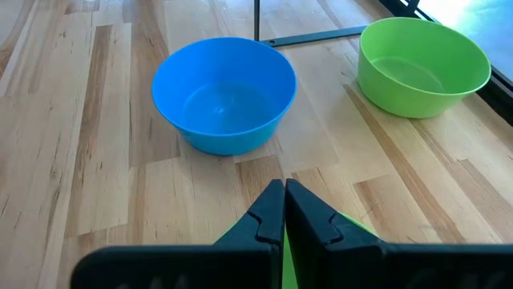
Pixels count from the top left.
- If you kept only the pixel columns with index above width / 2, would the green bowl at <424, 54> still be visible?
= yes
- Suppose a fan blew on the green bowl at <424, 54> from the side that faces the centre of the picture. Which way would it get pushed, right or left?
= right
